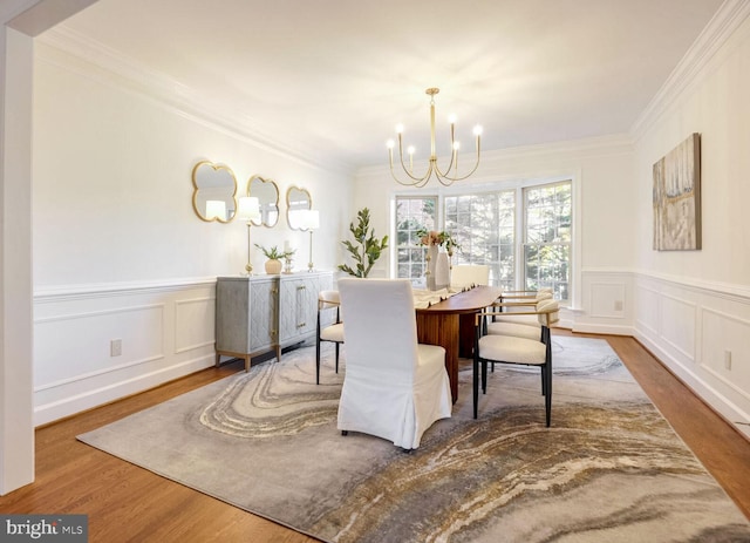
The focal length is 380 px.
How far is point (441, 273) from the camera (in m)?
3.230
